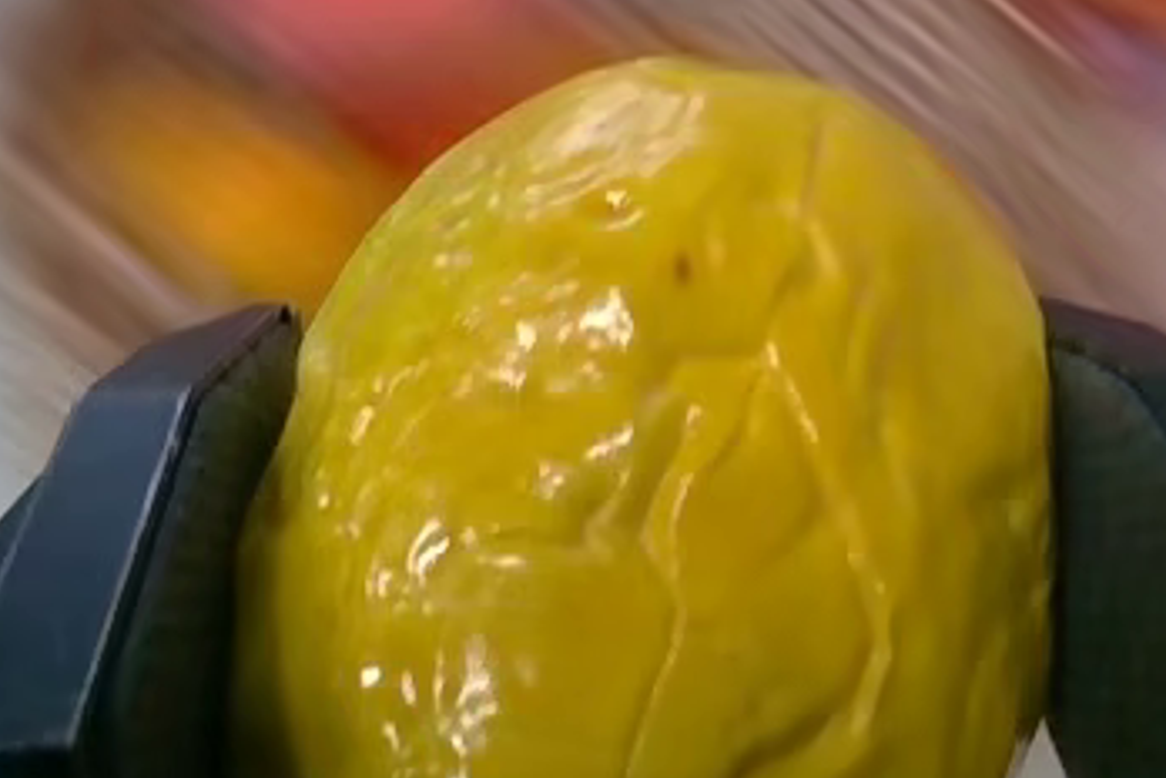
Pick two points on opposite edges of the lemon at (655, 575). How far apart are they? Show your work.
Actual span ~ 4.8 cm
Edge pixels: (239, 575), (1047, 575)
Apparent span = 1047 - 239 = 808 px
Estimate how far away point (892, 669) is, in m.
0.07
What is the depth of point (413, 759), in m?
0.07
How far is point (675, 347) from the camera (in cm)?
7.2
